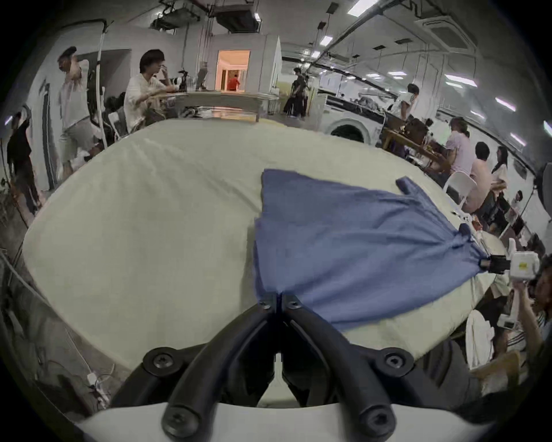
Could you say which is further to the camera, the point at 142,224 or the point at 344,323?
the point at 142,224

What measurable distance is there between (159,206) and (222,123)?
713mm

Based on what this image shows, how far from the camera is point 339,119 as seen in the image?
1.134 m

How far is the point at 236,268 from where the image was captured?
0.188 metres

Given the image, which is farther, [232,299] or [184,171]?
[184,171]

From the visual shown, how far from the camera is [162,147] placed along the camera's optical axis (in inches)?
16.09

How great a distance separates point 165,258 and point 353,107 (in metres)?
1.540

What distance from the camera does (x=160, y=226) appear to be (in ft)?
0.673

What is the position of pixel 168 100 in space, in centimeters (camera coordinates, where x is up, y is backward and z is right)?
(98.9, -89.9, -87.9)

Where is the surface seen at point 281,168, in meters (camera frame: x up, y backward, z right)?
(0.127, -0.378, 0.012)

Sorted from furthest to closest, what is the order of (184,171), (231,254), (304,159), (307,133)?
(307,133)
(304,159)
(184,171)
(231,254)

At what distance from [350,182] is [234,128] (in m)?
0.579

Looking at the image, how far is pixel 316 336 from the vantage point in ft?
0.215

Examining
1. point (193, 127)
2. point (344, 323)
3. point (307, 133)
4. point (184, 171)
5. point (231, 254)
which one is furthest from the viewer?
point (307, 133)

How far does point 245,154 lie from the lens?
0.417 meters

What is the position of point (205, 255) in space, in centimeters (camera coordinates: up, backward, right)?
(-4.2, -19.1, -8.8)

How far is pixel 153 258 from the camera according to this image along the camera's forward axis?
17.0 cm

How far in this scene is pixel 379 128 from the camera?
44.72 inches

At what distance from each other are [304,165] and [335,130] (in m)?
1.106

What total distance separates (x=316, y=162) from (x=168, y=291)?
0.478 meters

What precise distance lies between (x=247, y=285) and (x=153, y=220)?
17.9 cm

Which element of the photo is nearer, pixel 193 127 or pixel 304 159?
pixel 304 159

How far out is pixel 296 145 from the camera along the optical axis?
22.51 inches
